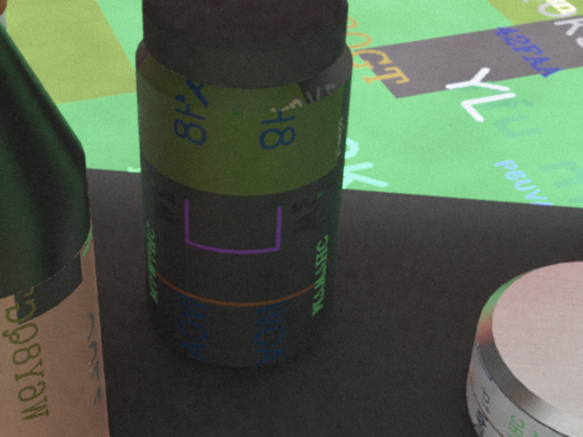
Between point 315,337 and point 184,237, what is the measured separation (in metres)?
0.065

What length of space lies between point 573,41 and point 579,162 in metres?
0.121

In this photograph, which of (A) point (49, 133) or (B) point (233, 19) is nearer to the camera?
(A) point (49, 133)

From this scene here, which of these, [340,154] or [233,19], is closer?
[233,19]

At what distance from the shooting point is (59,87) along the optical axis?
559 millimetres

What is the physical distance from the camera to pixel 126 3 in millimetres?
635

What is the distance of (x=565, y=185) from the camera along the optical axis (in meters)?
0.509

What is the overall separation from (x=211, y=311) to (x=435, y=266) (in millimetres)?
107

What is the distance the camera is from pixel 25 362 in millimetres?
264

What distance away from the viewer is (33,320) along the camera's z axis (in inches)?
10.20

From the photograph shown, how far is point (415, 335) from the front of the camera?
0.401 meters

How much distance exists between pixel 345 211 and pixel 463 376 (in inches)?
3.91

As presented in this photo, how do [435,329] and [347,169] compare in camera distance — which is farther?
[347,169]

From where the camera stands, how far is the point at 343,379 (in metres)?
0.382

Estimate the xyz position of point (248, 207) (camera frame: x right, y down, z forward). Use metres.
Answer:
(-0.013, -0.003, 0.337)

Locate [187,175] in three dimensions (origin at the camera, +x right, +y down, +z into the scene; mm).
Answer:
(-31, -13, 334)

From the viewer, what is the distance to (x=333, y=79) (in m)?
0.329
